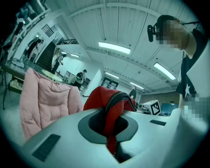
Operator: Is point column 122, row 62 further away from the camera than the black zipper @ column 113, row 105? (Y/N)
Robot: Y
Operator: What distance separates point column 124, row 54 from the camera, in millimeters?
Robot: I'd say 2086 millimeters.
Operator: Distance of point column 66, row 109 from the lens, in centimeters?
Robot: It's roughly 45.0 centimeters from the lens.
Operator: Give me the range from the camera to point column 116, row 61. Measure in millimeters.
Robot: Somewhere near 2864 millimeters.
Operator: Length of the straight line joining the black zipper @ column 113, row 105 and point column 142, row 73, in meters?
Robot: It comes to 3.373 meters.
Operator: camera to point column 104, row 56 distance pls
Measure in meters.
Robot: Looks like 2.857 meters.
